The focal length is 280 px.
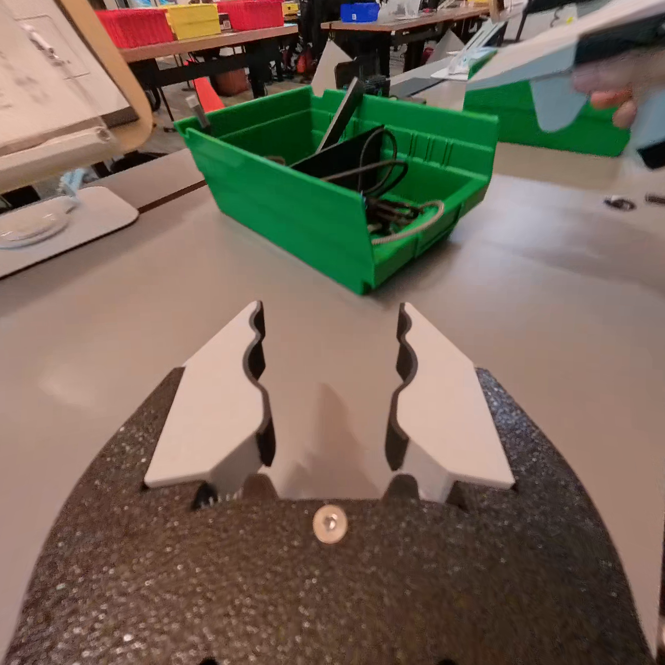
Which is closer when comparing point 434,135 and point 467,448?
point 467,448

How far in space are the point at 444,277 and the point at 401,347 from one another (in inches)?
8.34

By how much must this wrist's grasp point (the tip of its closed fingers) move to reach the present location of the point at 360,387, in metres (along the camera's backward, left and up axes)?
(-0.059, -0.021, -0.056)

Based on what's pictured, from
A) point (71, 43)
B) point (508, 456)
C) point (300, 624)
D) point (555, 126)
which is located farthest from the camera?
point (71, 43)

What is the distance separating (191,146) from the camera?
319 millimetres

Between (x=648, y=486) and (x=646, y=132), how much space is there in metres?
0.24

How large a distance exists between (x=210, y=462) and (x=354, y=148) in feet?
1.24

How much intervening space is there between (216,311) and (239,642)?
0.26 meters

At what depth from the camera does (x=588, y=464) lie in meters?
0.17

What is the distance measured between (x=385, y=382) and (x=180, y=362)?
0.17 metres

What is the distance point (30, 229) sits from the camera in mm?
357

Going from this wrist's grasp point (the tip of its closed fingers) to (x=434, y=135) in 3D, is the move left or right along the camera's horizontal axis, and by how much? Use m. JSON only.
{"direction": "right", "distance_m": 0.118}

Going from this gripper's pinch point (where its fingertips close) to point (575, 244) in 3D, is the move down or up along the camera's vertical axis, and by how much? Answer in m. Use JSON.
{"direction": "up", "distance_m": 0.084}

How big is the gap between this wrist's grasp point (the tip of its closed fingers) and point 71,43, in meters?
0.40

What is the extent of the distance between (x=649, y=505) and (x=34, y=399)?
416mm

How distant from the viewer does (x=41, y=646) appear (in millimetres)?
40

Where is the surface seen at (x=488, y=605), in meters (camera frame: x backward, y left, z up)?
(-0.041, -0.023, -0.040)

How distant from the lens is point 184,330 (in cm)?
25.5

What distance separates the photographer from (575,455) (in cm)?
17.6

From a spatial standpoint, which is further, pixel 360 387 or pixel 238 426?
pixel 360 387

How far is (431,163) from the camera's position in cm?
33.8

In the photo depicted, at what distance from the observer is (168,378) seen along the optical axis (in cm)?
8.7

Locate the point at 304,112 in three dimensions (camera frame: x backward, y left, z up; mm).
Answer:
(-410, 40, 323)

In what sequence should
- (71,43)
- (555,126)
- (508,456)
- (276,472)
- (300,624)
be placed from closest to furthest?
(300,624) → (508,456) → (276,472) → (555,126) → (71,43)

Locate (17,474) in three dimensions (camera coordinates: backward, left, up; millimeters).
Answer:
(-181, 205, -92)

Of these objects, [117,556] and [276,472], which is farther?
[276,472]

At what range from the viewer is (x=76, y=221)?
37.9cm
